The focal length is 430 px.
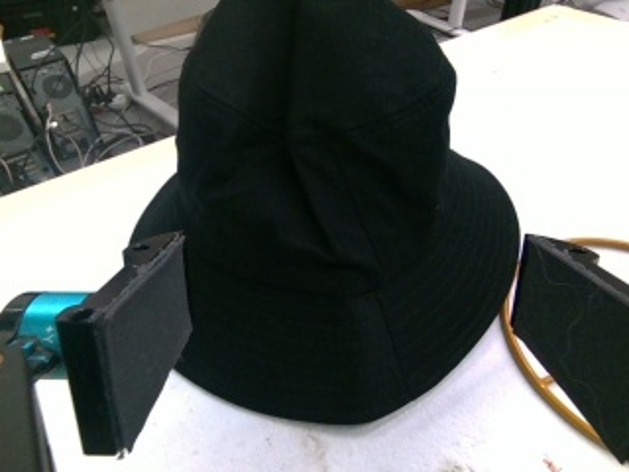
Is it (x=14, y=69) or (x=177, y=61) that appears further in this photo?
(x=177, y=61)

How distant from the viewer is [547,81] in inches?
19.20

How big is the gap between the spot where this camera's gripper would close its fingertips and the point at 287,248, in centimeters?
9.6

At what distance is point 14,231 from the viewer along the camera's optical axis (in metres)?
0.333

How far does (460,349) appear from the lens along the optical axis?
23.5cm

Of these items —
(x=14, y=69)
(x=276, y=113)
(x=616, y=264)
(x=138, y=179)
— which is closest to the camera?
(x=276, y=113)

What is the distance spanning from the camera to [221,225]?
21.7cm

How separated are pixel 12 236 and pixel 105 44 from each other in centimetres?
240.6

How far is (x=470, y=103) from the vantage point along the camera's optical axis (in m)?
0.455

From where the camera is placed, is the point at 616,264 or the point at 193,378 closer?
the point at 193,378

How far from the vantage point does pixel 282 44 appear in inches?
7.91

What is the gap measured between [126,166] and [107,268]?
157 millimetres

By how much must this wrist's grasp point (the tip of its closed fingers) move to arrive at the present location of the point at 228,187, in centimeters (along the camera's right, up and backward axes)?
(-5.1, 3.1, -9.8)

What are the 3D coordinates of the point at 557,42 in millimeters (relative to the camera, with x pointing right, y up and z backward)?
(325, 259, -569)

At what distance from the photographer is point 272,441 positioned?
0.710ft

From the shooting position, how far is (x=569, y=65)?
517mm

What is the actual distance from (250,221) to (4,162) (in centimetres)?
133.9

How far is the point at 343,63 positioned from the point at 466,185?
0.476ft

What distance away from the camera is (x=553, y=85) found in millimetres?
482

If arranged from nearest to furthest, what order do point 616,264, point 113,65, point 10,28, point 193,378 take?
point 193,378, point 616,264, point 113,65, point 10,28

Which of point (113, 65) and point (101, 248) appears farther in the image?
point (113, 65)

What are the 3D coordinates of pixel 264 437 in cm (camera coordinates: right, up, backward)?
(-2.6, -10.3, -21.8)

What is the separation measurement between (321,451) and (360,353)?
0.172 feet

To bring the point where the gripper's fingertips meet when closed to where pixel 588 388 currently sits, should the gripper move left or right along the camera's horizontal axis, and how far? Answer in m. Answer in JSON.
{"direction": "right", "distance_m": 0.041}

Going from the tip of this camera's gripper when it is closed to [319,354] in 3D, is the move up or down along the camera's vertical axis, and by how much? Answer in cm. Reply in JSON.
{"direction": "down", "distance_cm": 5.4}

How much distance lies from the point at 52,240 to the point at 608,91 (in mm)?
570

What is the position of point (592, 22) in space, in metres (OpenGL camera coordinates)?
(0.427, 0.328, -0.653)
